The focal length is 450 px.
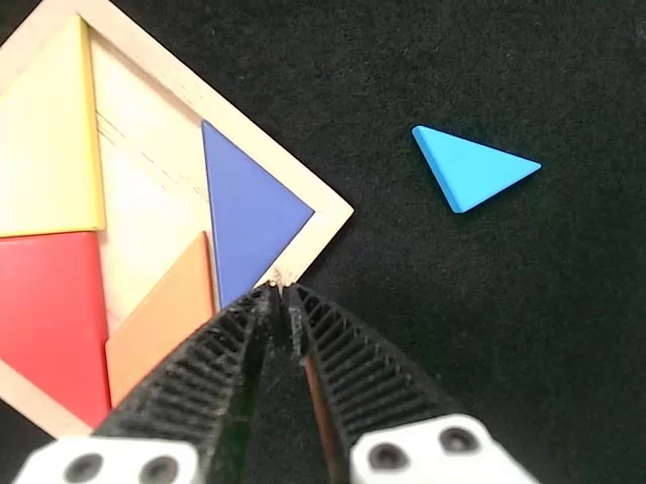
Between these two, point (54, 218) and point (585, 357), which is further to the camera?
point (585, 357)

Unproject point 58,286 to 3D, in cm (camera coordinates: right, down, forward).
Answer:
(-8.8, 1.4, 14.5)

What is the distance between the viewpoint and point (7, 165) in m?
0.142

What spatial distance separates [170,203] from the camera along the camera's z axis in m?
0.153

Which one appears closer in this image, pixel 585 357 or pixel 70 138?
pixel 70 138

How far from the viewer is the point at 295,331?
0.383ft

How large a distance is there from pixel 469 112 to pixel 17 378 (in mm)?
176

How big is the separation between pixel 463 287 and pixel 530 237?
1.22 inches

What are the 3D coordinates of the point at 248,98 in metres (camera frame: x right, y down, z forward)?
(-0.029, -0.049, 0.155)

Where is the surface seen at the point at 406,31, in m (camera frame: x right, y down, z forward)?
(0.025, -0.074, 0.160)

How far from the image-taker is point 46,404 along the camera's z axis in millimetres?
146

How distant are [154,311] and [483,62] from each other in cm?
14.2

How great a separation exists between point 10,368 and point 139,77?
0.103 metres

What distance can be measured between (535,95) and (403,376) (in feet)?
0.404

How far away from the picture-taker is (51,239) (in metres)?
0.144

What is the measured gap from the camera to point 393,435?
0.260 ft

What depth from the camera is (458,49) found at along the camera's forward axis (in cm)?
16.2

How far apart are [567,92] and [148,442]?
6.77 inches

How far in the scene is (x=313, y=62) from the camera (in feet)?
0.514

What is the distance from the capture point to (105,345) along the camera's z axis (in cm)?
14.7
